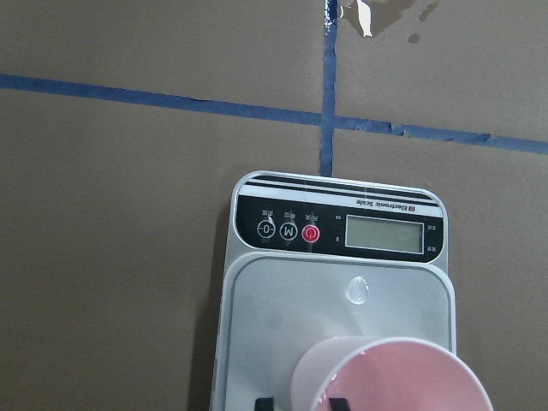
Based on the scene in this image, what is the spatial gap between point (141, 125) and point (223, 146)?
0.058 m

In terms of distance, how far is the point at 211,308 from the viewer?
0.264 meters

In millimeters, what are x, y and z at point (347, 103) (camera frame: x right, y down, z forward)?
(55, -80, 303)

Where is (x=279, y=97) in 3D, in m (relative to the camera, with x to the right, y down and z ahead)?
(0.004, -0.082, 0.297)

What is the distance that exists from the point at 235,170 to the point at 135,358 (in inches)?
5.47

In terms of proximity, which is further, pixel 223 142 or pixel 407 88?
pixel 407 88

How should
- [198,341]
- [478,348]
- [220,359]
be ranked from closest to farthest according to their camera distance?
[220,359] → [198,341] → [478,348]

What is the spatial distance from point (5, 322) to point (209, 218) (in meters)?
0.141

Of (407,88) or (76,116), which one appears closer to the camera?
(76,116)

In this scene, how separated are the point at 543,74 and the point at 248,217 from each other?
11.04 inches

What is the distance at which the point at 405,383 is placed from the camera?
22.5 cm

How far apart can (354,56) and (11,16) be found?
0.252 m

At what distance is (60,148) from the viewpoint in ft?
0.884

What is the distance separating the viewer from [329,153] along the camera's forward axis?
294mm

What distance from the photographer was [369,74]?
31.0cm

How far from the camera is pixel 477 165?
0.309m

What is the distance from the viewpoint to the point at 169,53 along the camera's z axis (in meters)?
0.291

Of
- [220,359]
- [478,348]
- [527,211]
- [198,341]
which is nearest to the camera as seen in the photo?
[220,359]

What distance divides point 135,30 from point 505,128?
295mm

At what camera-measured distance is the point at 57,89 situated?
0.276 meters

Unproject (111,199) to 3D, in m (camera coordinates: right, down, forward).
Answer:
(-0.109, -0.005, 0.268)

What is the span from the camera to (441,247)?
27.1 cm
